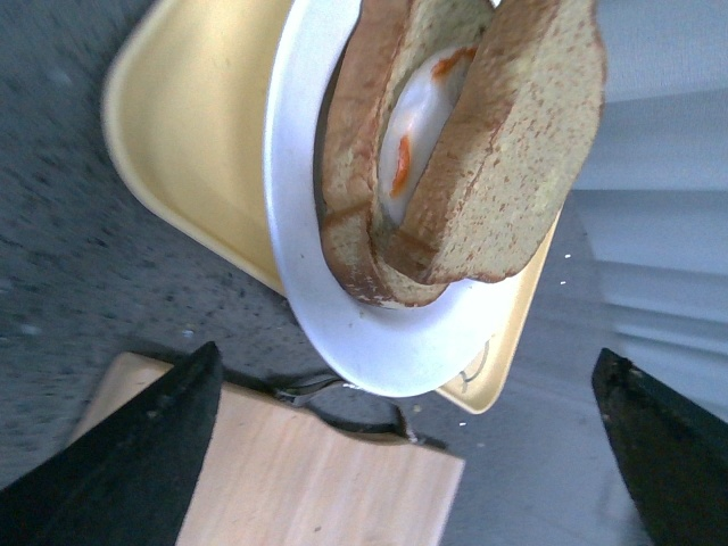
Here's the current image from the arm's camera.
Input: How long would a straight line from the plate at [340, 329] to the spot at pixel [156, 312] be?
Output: 65 mm
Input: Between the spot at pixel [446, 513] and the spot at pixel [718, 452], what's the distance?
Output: 249 mm
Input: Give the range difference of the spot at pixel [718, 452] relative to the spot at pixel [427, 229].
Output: -85 mm
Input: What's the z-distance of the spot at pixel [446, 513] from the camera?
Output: 286 mm
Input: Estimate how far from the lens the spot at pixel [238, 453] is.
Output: 165 mm
